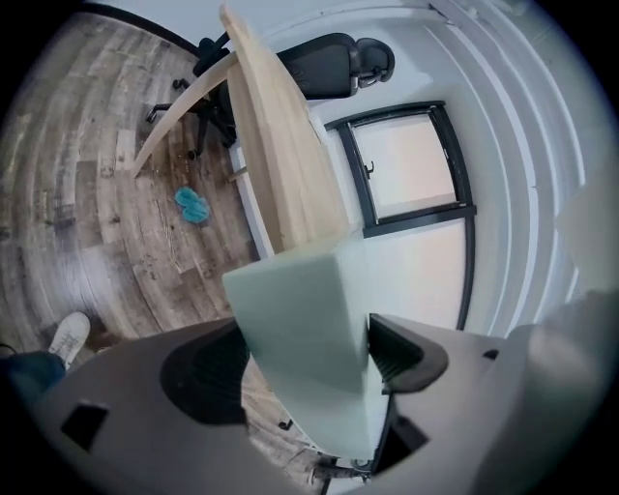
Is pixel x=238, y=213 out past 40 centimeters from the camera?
Yes.
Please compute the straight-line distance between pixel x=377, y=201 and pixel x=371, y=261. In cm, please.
About 47.0 centimeters.
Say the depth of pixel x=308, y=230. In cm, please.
About 17.8 centimeters.
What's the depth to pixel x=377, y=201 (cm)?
About 100.5 centimeters.
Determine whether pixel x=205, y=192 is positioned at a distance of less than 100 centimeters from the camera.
Yes.
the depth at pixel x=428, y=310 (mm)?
About 1058 millimeters.
